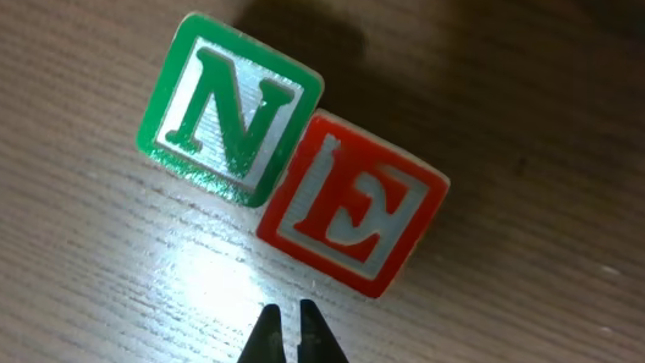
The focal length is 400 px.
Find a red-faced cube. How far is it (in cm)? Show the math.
Position in the image: (357, 199)
Edges: (287, 172), (418, 240)
Size in pixels = sqrt((418 - 287)^2 + (240 - 172)^2) = 148 px
Actual size: about 2.9 cm
Depth = focal length * actual size / size in pixels = 400 * 2.9 / 148 = 7.8 cm
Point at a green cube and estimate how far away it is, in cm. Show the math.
Position in the image: (237, 92)
Edges: (190, 180), (259, 43)
Size in pixels = sqrt((259 - 190)^2 + (180 - 43)^2) = 153 px
Actual size: about 3.0 cm
Depth = focal length * actual size / size in pixels = 400 * 3.0 / 153 = 7.8 cm
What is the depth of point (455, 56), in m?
0.098
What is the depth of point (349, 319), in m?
0.116
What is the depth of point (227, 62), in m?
0.075
